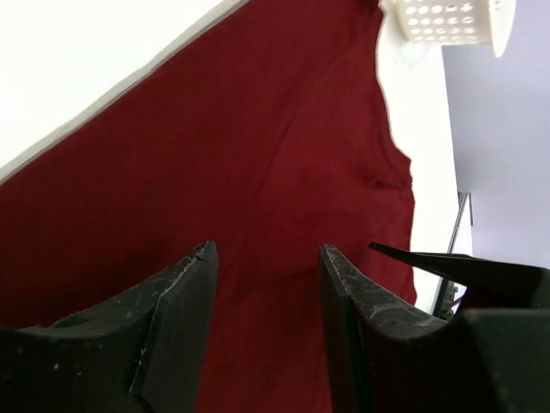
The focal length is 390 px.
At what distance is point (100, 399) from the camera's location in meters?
0.061

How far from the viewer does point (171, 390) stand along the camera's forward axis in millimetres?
93

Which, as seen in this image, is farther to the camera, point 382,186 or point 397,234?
point 397,234

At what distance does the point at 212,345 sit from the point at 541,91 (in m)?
0.622

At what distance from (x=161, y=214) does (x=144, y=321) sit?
8.7 cm

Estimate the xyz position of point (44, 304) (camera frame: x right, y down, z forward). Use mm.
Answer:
(-74, 31, 124)

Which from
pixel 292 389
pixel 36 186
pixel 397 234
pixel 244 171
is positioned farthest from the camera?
pixel 397 234

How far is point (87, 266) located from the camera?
13.4cm

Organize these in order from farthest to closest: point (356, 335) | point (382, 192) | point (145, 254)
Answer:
point (382, 192), point (145, 254), point (356, 335)

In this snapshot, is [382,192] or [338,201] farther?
[382,192]

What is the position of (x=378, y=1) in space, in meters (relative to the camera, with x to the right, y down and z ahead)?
(0.080, -0.158, 0.296)

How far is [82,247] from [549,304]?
0.218m

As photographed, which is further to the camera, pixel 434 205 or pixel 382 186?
pixel 434 205

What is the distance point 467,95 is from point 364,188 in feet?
1.377

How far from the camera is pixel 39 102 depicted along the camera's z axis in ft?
0.401

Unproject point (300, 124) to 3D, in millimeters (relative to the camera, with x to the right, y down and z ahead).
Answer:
(16, -50, 239)

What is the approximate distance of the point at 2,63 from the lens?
0.372 ft

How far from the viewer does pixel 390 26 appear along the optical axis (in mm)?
366

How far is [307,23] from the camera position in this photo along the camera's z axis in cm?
23.5

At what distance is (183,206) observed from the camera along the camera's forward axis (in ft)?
0.550

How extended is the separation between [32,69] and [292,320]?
7.62 inches

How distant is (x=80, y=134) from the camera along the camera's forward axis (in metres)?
0.130

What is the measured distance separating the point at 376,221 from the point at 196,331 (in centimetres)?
24.0
